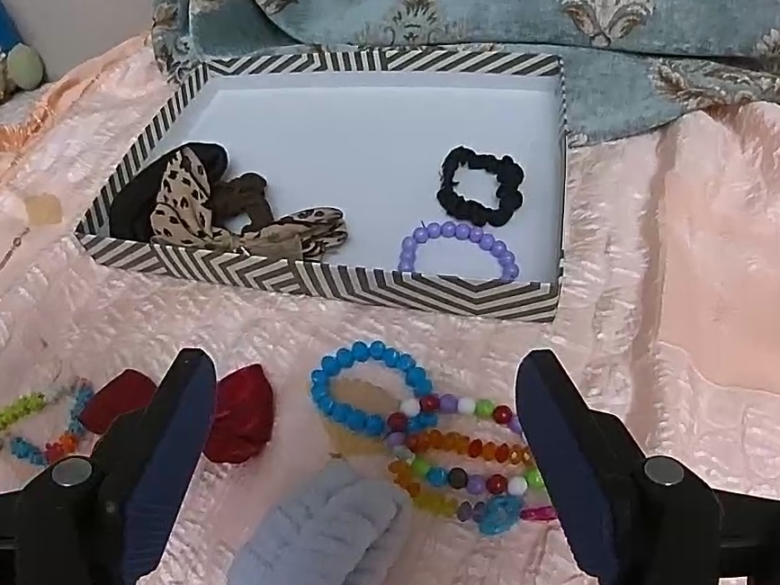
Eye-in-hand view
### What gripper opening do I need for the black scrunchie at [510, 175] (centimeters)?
5.5

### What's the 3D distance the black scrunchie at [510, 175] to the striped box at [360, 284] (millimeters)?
129

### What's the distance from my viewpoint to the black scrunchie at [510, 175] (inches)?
14.0

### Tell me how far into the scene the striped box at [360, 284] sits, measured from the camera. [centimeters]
30.5

